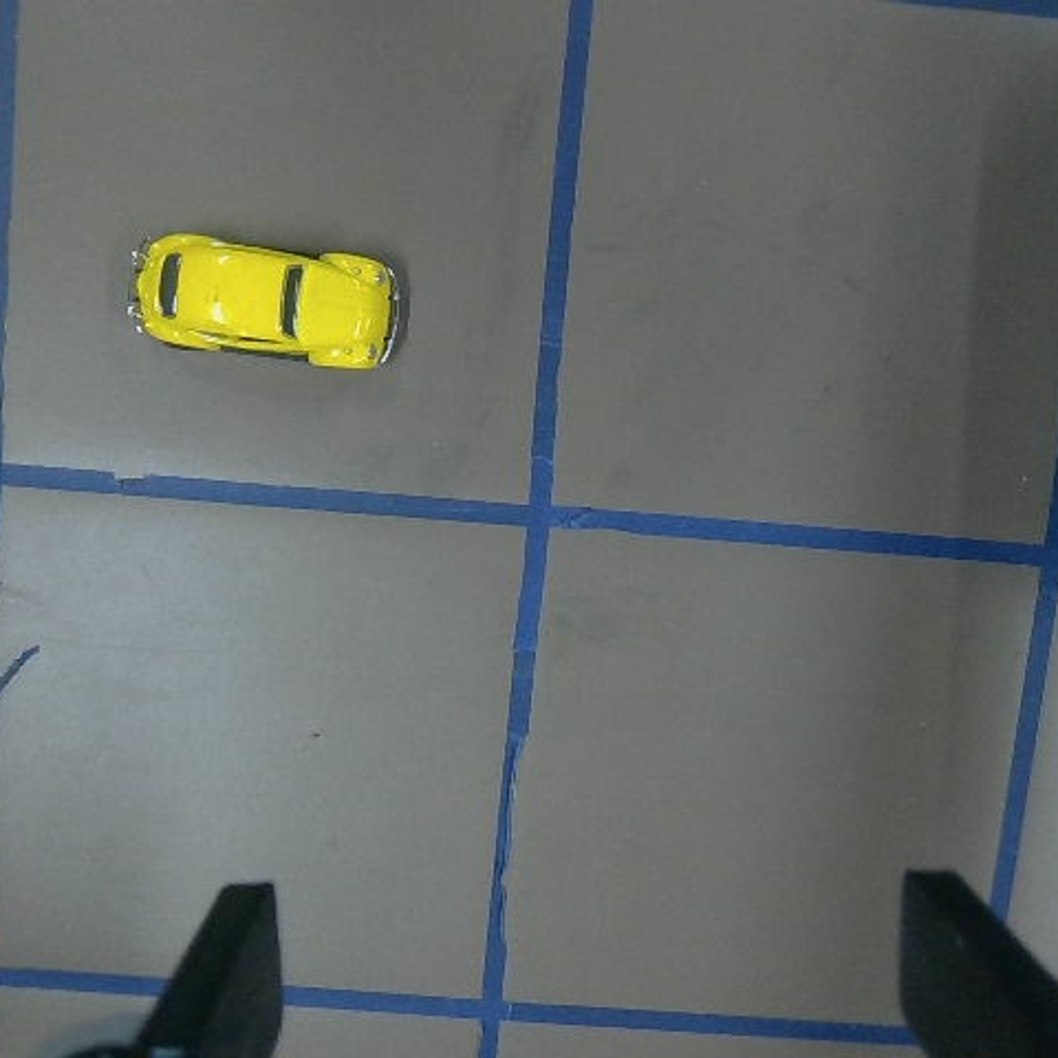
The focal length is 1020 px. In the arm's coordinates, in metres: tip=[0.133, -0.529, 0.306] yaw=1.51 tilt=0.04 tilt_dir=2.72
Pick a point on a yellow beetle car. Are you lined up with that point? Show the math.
Yellow beetle car: at (206, 292)
Spot straight below the gripper: (528, 616)
Error right in the picture ≈ -0.131 m
Error up in the picture ≈ 0.143 m
Picture right, in the arm's axes = (cos(yaw), sin(yaw)) = (cos(1.51), sin(1.51)) = (0.061, 0.998)
Picture up, in the arm's axes = (-sin(yaw), cos(yaw)) = (-0.998, 0.061)
Move = error right × picture right + error up × picture up = -0.131 × (0.061, 0.998) + 0.143 × (-0.998, 0.061) = (-0.151, -0.122) m
Target = tip + move = (0.133, -0.529) + (-0.151, -0.122) = (-0.018, -0.651) m
Length of the move = √((-0.151)² + (-0.122)²) = 0.194 m
Lined up (within 0.02 m)? 0.194 ≥ 0.02, so no
